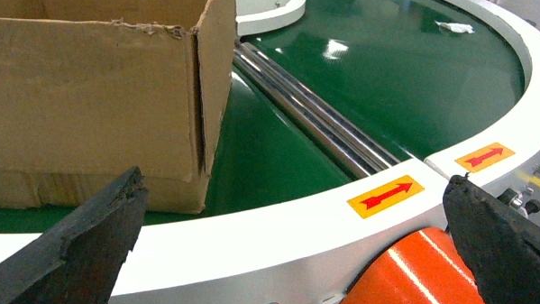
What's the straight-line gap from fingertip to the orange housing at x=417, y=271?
About 24.7 cm from the orange housing at x=417, y=271.
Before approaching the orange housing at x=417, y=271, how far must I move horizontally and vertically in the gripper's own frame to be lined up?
You'd move 11.5 cm right and 19.3 cm down.
